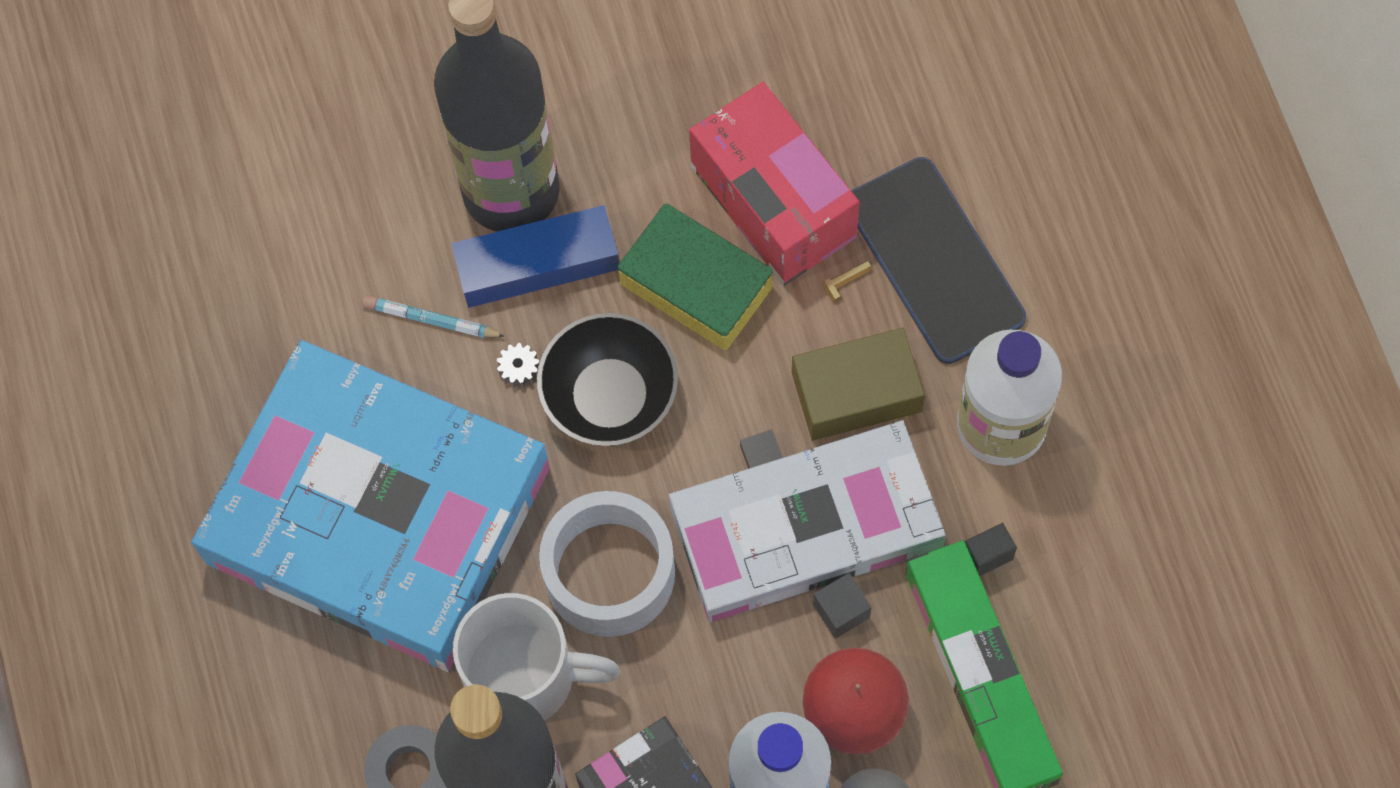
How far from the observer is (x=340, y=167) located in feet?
6.921

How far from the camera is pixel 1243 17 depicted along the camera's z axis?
2.132m

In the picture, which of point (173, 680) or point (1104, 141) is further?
point (1104, 141)

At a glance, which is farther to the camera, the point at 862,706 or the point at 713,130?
the point at 713,130

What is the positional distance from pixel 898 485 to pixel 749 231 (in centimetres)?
23.3

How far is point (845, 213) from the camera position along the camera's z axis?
6.616ft

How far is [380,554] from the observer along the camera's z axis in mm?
1943

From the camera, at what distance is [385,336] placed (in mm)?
2061

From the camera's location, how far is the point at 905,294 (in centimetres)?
205.4

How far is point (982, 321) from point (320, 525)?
51.6cm

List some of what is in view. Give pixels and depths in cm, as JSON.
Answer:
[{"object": "block", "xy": [760, 449], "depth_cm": 200.8}]

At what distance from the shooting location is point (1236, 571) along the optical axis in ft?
6.511

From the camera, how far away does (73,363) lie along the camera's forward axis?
6.757 feet

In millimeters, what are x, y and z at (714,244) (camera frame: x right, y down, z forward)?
(11, -112, 2043)

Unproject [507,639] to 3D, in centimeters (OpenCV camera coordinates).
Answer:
(-14.0, 17.8, 197.5)

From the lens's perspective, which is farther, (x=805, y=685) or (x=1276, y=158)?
(x=1276, y=158)

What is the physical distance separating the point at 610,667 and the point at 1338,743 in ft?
1.713

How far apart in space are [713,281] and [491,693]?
47.9 cm
